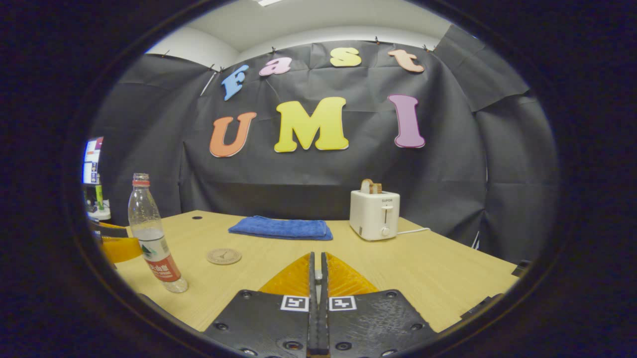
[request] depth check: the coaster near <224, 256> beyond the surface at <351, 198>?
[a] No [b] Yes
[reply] a
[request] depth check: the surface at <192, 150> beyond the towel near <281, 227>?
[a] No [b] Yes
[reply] b
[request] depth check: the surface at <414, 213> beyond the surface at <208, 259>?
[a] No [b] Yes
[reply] b
